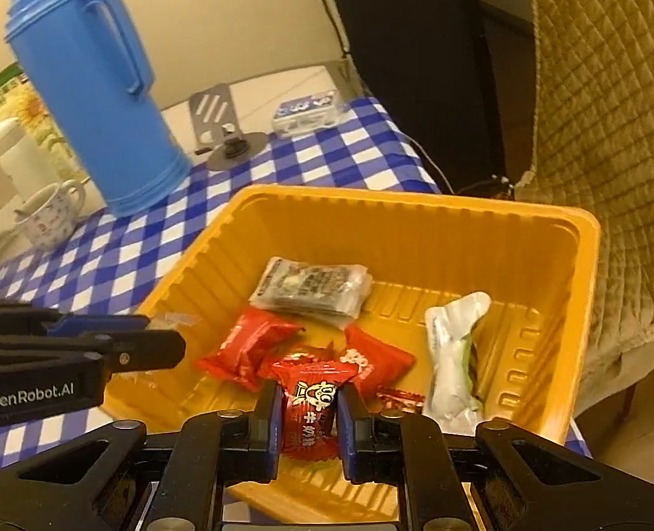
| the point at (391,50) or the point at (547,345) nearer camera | The point at (547,345) |
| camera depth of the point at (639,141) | 21.7 inches |
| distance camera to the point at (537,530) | 2.1 inches |
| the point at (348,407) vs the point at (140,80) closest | The point at (348,407) |
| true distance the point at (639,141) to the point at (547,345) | 19.9 inches |
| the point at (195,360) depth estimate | 13.1 inches |
